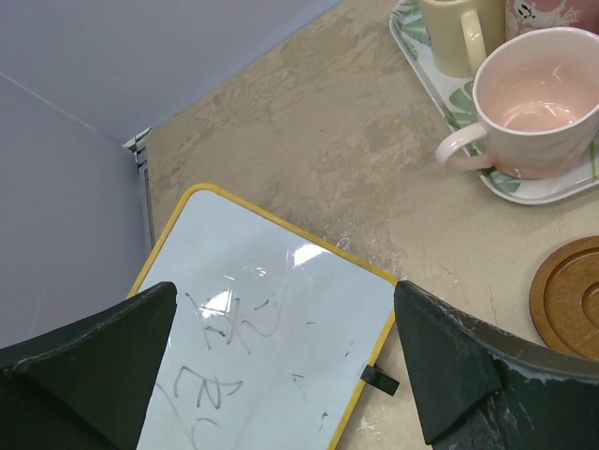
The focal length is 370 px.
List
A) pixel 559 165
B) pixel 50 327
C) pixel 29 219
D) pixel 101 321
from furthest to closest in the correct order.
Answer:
pixel 29 219
pixel 50 327
pixel 559 165
pixel 101 321

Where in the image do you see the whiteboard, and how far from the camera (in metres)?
(281,309), 0.310 metres

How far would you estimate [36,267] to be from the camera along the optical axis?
16.02 inches

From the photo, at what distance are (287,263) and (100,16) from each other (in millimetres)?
423

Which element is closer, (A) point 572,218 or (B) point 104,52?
(A) point 572,218

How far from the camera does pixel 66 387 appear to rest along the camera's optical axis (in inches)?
3.09

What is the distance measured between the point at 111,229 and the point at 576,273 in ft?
1.829

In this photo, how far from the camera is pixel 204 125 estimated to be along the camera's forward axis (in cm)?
55.6

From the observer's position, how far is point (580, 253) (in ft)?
0.927

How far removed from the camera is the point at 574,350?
26.6cm

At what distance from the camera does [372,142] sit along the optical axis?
41.2cm

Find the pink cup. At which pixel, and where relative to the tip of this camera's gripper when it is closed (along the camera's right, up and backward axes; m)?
(533, 112), offset (0.219, 0.130, -0.183)

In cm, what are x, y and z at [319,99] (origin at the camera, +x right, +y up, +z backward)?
(2.0, 16.5, -46.8)

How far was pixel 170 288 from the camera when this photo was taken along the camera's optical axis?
0.143 metres

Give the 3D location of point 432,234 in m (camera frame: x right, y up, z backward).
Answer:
(0.123, -0.006, -0.348)

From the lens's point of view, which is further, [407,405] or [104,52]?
[104,52]

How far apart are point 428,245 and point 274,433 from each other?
0.705 feet

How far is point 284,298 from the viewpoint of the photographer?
311 mm

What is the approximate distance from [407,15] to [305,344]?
0.401 m
